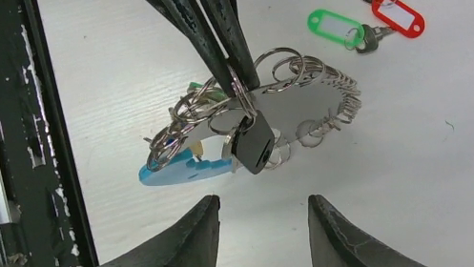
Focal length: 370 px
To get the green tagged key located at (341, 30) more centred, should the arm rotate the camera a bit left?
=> No
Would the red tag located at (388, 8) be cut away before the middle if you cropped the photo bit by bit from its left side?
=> No
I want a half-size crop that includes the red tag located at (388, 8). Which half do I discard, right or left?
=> Left
